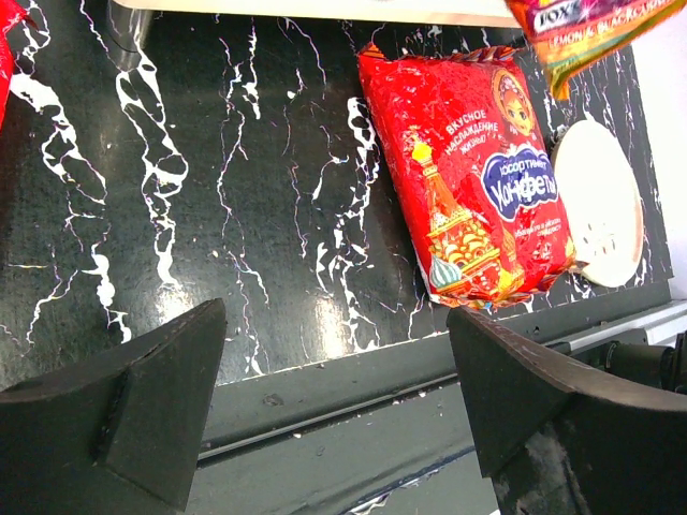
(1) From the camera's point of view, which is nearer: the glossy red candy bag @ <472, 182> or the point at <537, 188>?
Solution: glossy red candy bag @ <472, 182>
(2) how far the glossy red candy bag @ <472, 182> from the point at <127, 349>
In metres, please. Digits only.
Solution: 0.296
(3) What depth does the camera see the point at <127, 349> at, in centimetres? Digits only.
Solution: 9.5
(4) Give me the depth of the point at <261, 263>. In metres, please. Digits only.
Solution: 0.279
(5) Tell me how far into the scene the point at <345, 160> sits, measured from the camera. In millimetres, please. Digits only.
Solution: 327
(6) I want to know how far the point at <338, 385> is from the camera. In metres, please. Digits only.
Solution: 0.318
